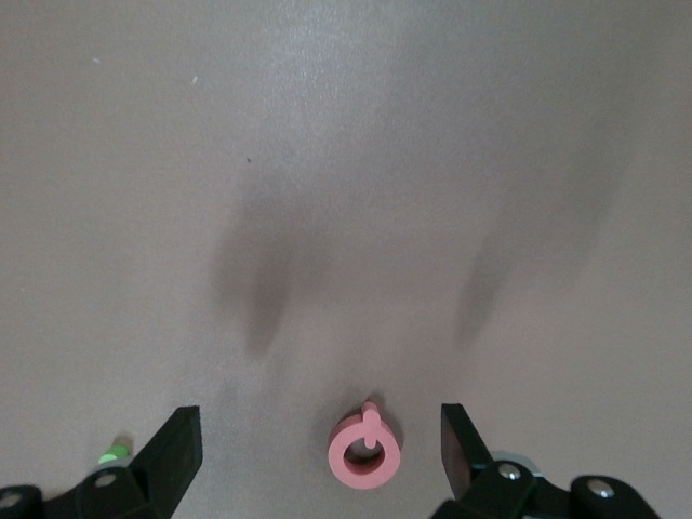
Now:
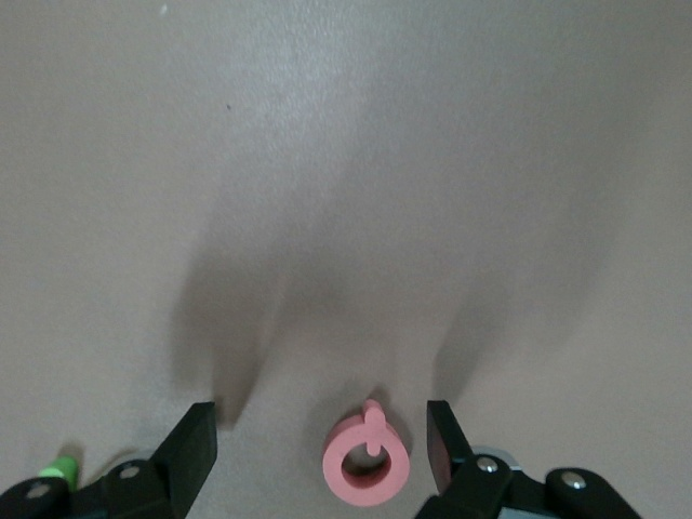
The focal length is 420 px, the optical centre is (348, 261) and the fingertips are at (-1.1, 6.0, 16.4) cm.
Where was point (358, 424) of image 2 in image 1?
[357, 422]
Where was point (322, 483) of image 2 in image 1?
[328, 470]
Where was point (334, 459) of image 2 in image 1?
[337, 451]
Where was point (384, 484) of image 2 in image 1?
[379, 472]
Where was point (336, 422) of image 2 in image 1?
[339, 420]
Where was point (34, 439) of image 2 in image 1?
[94, 430]
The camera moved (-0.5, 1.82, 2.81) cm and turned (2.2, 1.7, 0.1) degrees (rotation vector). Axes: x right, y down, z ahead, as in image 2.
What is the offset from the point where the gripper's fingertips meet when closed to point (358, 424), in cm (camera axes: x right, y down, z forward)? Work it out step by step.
Same point in image 1: (357, 422)
Lens distortion: small
Without the rotation = (357, 422) rotated by (-2.2, -1.7, -0.1) degrees = (345, 441)
Disparity in y = 441 - 424 = 17 px
Pixels from centre = 441 - 261 = 180 px
Depth = (focal length · move down - pixels from centre · move ahead) / disparity = (420 · 1.82 - 180 · 2.81) / 17 = (764.4 - 505.8) / 17 = 258.6 / 17 = 15.2 cm
Right of the camera = (x - centre x) · depth / focal length = (358 - 348) · 15.2 / 420 = 0.4 cm
Down from the camera = (y - centre y) · depth / focal length = (424 - 261) · 15.2 / 420 = 5.9 cm
Offset = (right, down, depth) - fingertips = (0.4, 5.9, 15.2) - (-1.1, 6.0, 16.4) = (1.5, -0.1, -1.2) cm
Between the fingers? yes
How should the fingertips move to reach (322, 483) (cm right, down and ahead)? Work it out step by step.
Same point in image 1: (328, 470)
Lens distortion: small
Without the rotation = (328, 470) rotated by (-2.2, -1.7, -0.1) degrees = (315, 491)
Disparity in y = 491 - 483 = 8 px, too small to triangulate
Depth by eye ≈ 16.2 cm
Right of the camera = (x - centre x) · depth / focal length = (322 - 348) · 16.2 / 420 = -1.0 cm
Down from the camera = (y - centre y) · depth / focal length = (483 - 261) · 16.2 / 420 = 8.6 cm
Offset = (right, down, depth) - fingertips = (-1.0, 8.6, 16.2) - (-1.1, 6.0, 16.4) = (0.1, 2.6, -0.2) cm
Between the fingers? no
